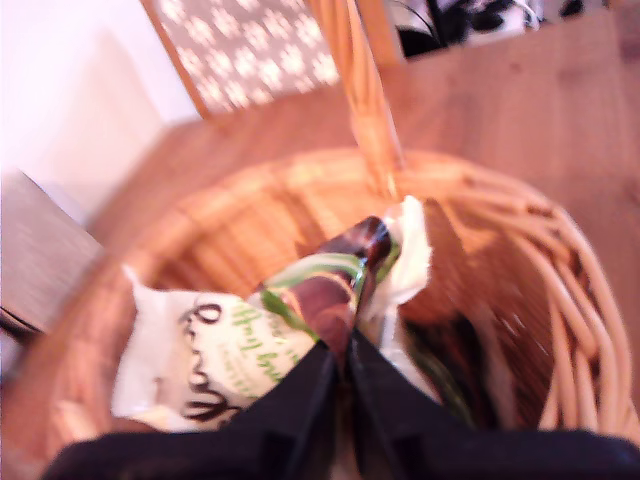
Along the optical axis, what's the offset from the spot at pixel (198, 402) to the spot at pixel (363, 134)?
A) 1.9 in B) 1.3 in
A
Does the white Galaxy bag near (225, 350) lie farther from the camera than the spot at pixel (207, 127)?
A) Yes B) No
B
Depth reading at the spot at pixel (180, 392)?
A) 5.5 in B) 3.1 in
A
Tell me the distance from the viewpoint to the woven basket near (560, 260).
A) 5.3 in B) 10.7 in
A
